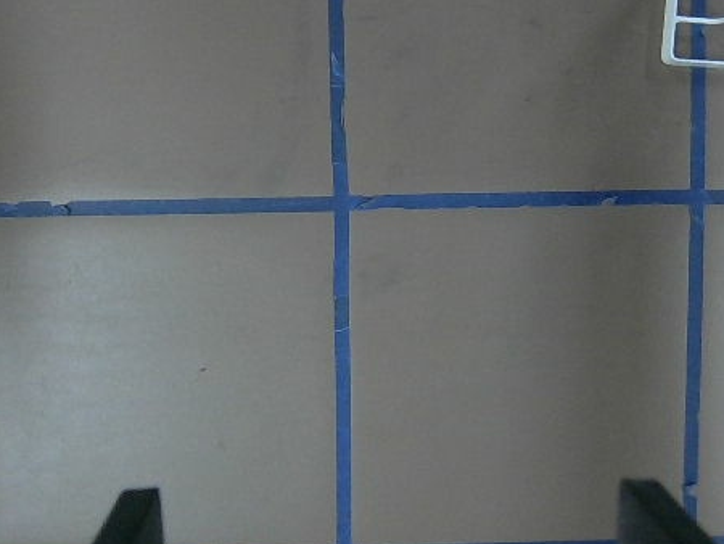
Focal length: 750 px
Input: What's the range from the camera to the surface at [647, 340]? Tell me briefly.
Output: I'd say 51.4 cm.
Input: How far does the camera sit from the surface at [50, 462]? Tell me briefly.
Output: 50.0 cm from the camera.
Input: distance the surface at [671, 346] and the surface at [507, 193]
Tell me briefly.
Output: Around 15.2 cm.
Input: How far from the camera would you say the surface at [671, 346] is? Tell me briefly.
Output: It's about 51.6 cm away.
Input: How far from the camera would you say the surface at [493, 145] is? Tell me briefly.
Output: I'd estimate 49.2 cm.
Input: Distance from camera to the surface at [436, 107]: does it exceed 90 cm?
Output: No.
Input: I want to know how far the surface at [670, 383] is from the camera. Tell me briefly.
Output: I'd estimate 51.9 cm.
Input: I need the actual distance from the surface at [436, 107] to the surface at [647, 340], not the on-screen one. Tell me briefly.
Output: My estimate is 21.1 cm.
